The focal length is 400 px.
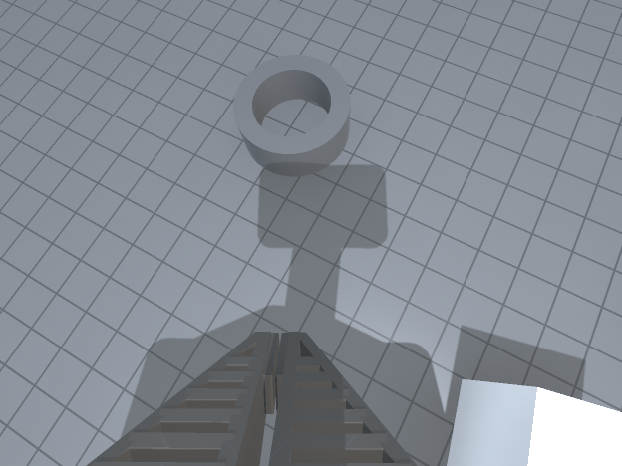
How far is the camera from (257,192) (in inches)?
6.69

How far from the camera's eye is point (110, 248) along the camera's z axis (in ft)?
0.546

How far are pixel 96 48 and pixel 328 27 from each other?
0.384 ft

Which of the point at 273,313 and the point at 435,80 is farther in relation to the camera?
the point at 435,80

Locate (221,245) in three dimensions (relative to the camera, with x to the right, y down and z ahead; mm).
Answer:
(-36, 5, 163)

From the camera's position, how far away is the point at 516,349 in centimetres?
14.3

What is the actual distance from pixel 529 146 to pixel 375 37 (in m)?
0.088

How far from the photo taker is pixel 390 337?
0.483 feet

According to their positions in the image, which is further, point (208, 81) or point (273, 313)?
point (208, 81)

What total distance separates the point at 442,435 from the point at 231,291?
92 millimetres

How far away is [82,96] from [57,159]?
35 mm

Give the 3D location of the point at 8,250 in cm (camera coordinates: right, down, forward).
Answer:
(-12.8, 0.7, 16.9)

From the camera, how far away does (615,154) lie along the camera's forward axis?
0.537 ft

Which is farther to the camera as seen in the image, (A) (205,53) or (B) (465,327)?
(A) (205,53)

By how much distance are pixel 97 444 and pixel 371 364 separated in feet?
0.336

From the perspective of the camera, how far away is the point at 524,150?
16.7 centimetres

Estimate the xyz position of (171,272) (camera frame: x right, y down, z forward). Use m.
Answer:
(-0.056, 0.016, 0.161)

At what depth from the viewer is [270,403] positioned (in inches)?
3.82

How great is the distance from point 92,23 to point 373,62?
0.480 feet

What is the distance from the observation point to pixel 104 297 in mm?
160

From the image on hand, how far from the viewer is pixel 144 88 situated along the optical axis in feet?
0.629
